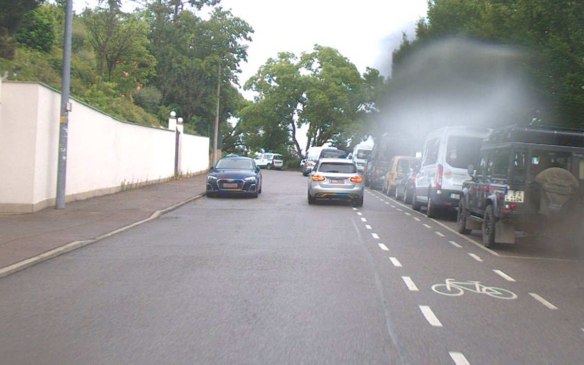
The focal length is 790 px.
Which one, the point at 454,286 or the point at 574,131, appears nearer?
the point at 454,286

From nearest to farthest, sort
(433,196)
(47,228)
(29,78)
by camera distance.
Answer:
(47,228)
(29,78)
(433,196)

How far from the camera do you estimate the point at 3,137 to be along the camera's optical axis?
19.0 metres

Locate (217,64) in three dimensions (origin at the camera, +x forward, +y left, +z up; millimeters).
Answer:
(54829, 5090, 7764)

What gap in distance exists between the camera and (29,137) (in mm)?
18955

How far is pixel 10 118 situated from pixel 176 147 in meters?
20.2

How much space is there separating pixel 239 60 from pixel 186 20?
444 cm

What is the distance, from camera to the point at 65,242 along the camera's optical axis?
13.1 m

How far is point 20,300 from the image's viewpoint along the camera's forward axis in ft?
28.8

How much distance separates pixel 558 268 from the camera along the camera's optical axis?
11896mm

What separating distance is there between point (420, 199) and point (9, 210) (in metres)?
11.8

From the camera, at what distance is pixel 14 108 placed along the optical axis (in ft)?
62.1

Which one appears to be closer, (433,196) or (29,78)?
(29,78)

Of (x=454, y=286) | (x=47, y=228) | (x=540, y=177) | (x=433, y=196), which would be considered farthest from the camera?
(x=433, y=196)

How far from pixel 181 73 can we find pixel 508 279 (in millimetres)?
44864

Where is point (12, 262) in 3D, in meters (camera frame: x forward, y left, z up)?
(10.92, 3.70, -1.01)

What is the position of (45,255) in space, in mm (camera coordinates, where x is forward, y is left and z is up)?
(11744, 3520, -990)

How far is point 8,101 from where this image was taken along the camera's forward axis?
1897cm

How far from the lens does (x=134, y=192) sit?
27.0 meters

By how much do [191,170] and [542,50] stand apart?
3050 centimetres

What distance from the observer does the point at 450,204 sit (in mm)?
20606

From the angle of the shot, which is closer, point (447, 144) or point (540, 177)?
point (540, 177)

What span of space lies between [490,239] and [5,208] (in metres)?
11.2
